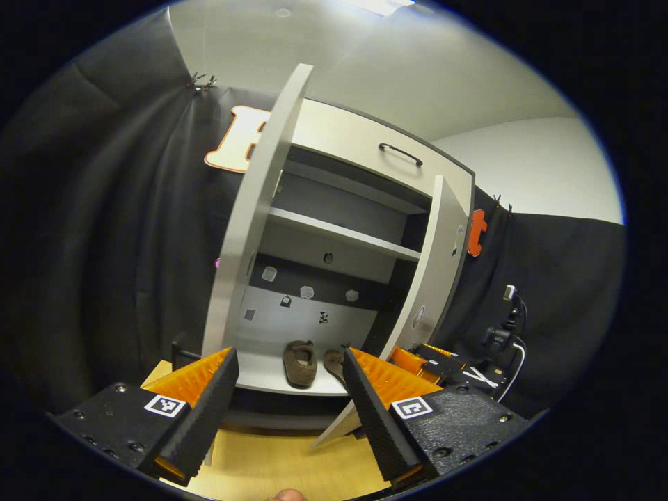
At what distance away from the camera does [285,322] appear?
0.705m

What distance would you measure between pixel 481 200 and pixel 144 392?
123.9 cm

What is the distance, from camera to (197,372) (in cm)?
8.6

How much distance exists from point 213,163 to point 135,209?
0.323 metres

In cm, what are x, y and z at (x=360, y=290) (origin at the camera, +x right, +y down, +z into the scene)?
(9.7, 15.8, 76.6)

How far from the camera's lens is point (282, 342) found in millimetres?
710

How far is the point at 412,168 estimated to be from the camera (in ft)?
1.610

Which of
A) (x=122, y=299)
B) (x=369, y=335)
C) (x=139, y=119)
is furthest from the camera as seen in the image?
(x=369, y=335)

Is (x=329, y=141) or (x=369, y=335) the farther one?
(x=369, y=335)

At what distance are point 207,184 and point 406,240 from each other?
718mm

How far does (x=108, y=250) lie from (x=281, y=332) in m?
0.655

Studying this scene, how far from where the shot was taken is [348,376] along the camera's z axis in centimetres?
12.3

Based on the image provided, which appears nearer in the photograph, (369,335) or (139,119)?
(139,119)

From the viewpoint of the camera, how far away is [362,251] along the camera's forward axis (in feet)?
2.458

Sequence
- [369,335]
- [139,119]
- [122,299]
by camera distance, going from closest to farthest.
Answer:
[139,119], [122,299], [369,335]

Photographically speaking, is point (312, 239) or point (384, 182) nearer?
point (384, 182)

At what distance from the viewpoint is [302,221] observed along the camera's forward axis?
447 millimetres

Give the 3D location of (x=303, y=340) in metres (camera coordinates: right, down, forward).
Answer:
(-0.099, 0.367, 0.733)

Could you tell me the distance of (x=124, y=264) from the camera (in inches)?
18.96

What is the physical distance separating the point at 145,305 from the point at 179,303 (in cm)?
13.6

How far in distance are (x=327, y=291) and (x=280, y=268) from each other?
182mm

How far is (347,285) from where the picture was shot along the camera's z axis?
749 millimetres

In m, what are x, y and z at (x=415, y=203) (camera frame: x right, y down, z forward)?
(0.235, -0.149, 0.590)
